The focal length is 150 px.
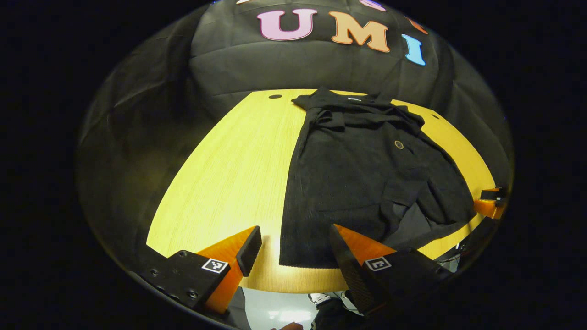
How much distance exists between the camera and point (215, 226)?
0.147 meters

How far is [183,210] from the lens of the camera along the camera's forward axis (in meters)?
0.159

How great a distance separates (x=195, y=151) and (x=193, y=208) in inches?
6.03

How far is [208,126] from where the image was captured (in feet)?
2.531

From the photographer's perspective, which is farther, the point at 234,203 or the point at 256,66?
the point at 256,66

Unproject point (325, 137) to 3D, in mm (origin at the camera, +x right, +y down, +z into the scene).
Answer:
(57, -59, 251)

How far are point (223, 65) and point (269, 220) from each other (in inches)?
32.57

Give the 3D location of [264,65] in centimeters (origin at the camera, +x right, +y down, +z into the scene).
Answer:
(-14.1, -56.1, 53.2)

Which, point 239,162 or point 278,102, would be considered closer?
point 239,162

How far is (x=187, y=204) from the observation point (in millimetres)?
167

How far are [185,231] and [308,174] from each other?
7.73 inches

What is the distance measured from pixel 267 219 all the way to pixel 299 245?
0.051 metres

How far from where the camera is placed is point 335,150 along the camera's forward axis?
0.740 feet

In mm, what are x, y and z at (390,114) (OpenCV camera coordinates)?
(243, -148, 282)

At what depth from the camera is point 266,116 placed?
0.354 metres

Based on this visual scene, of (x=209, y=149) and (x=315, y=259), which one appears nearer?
(x=315, y=259)

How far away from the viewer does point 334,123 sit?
0.879 ft

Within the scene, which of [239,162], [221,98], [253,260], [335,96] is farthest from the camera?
[221,98]

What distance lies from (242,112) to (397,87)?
79.2cm

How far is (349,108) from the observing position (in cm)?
28.7

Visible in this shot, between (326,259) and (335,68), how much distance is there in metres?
0.793

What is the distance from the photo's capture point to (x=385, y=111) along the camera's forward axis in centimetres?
28.5

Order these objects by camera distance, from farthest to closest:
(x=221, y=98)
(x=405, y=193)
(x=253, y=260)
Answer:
(x=221, y=98), (x=405, y=193), (x=253, y=260)
